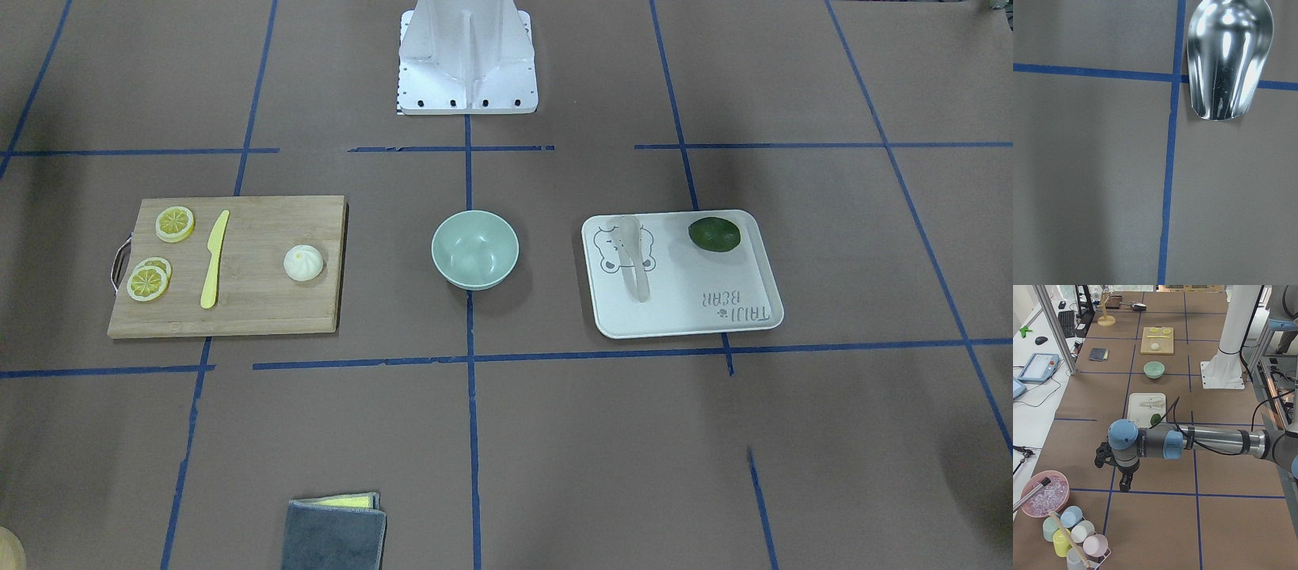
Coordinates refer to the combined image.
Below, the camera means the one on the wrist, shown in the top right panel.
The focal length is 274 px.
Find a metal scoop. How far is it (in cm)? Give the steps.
Position in the image: (1228, 56)
Edges: (1188, 60), (1266, 60)
Size in the image = 1266 - 1188 = 78 px
Real size ~ 9.0 cm
Depth = focal length * real size / size in the image = 274 * 9.0 / 78 = 31.6 cm
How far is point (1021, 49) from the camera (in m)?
0.339
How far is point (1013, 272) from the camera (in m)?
0.356
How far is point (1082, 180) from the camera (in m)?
0.352
